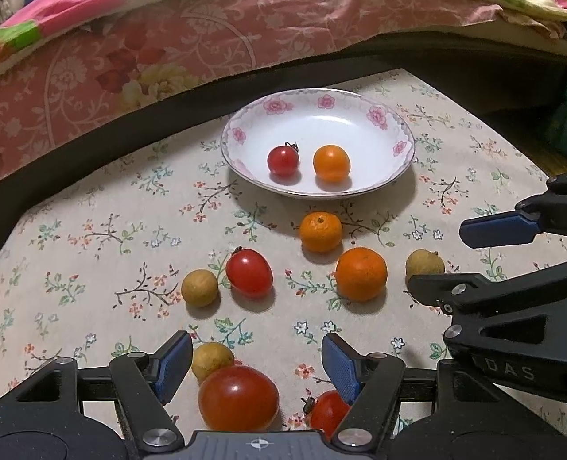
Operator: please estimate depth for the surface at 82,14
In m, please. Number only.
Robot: 0.242
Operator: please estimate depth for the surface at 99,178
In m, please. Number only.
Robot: 0.338
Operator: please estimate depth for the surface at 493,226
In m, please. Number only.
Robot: 0.155
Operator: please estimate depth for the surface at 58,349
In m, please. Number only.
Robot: 0.202
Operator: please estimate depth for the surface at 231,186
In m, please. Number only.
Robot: 0.311
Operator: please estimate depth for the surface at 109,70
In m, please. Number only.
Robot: 0.296
